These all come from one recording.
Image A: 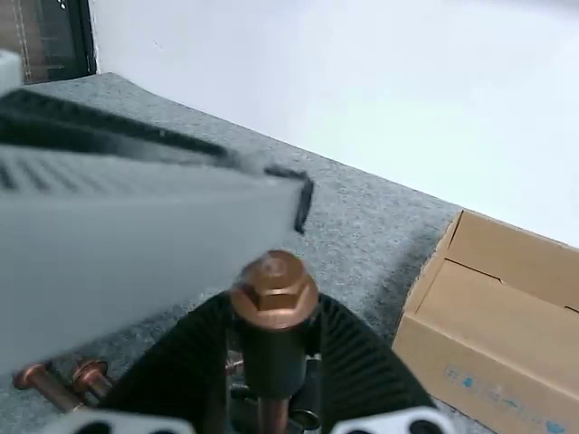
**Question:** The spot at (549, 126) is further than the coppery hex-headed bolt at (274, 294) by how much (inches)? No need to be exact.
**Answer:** 11 inches.

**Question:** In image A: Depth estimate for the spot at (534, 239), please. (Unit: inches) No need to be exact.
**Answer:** 12 inches.

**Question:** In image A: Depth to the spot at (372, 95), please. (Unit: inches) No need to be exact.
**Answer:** 18 inches.

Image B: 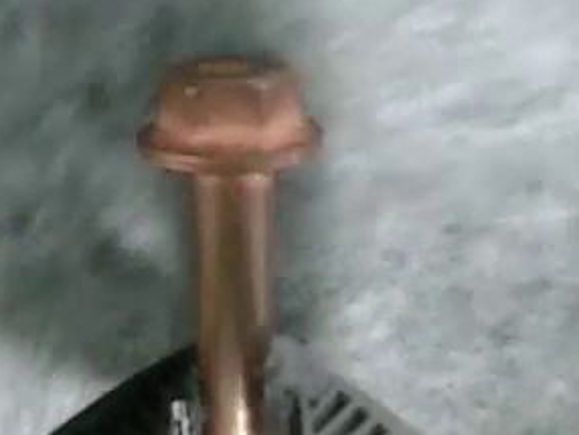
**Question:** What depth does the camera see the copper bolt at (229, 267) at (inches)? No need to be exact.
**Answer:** 4 inches.

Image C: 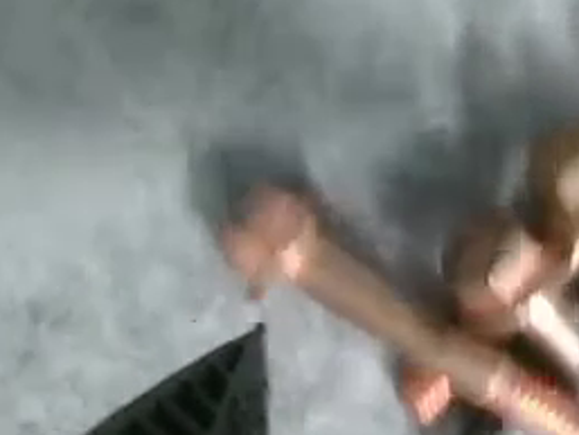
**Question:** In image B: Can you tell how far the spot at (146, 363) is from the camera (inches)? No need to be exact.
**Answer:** 5 inches.

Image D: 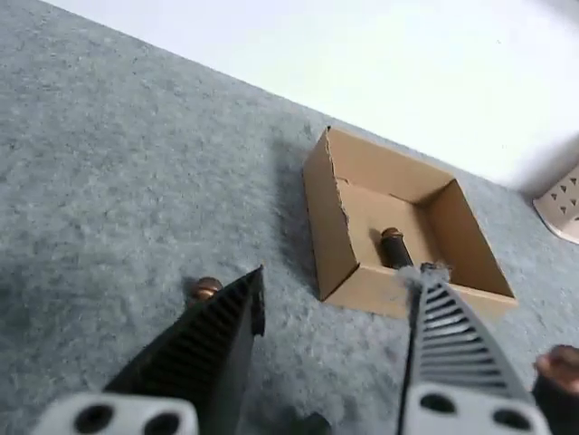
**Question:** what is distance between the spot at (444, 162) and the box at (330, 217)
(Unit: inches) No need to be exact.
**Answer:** 12 inches.

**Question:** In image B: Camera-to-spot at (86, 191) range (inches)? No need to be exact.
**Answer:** 4 inches.

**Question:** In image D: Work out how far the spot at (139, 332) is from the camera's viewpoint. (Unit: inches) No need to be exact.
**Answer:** 9 inches.

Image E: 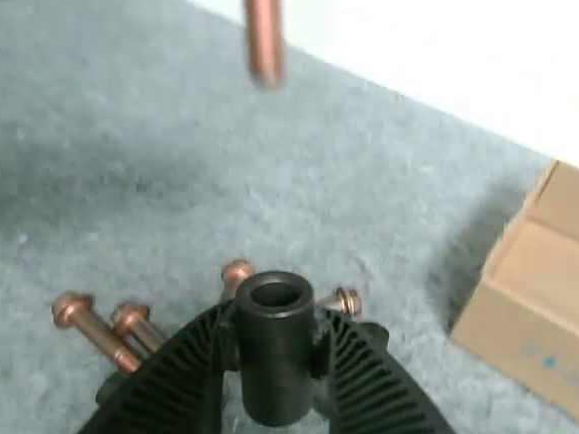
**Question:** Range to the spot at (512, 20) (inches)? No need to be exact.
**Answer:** 15 inches.

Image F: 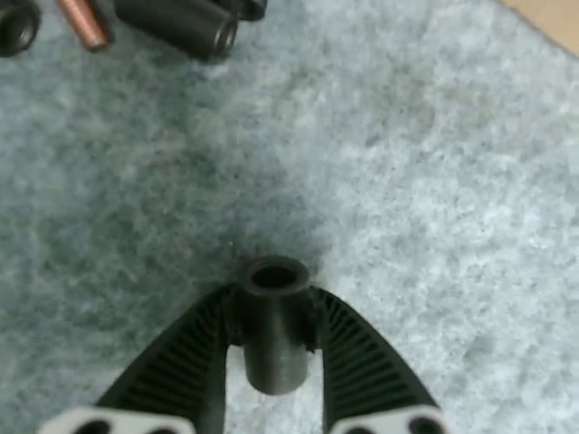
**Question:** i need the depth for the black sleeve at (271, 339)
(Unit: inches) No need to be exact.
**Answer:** 4 inches.

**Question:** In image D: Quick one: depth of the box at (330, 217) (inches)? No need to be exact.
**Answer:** 12 inches.

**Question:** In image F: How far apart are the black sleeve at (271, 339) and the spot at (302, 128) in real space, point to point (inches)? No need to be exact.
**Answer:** 3 inches.

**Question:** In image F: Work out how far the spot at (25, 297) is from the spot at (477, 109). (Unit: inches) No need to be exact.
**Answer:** 6 inches.

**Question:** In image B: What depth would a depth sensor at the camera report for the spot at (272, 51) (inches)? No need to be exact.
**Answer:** 4 inches.

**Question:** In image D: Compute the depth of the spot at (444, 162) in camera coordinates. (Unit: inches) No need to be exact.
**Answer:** 21 inches.

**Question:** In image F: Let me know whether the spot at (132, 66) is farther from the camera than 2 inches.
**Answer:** Yep.

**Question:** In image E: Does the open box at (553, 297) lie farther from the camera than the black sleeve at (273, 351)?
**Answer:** Yep.

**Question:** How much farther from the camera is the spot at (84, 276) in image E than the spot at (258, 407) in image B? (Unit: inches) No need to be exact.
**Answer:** 6 inches.

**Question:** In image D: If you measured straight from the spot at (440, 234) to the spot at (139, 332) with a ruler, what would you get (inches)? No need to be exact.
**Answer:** 12 inches.

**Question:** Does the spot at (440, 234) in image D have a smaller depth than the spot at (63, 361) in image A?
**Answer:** Nope.

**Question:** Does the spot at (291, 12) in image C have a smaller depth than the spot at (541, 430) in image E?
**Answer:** Yep.

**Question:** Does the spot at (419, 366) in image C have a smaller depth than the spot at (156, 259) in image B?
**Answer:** Nope.

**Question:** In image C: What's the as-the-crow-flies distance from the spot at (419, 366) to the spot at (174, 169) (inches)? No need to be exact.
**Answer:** 2 inches.

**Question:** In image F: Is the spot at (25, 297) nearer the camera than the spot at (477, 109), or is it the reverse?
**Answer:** The spot at (25, 297).

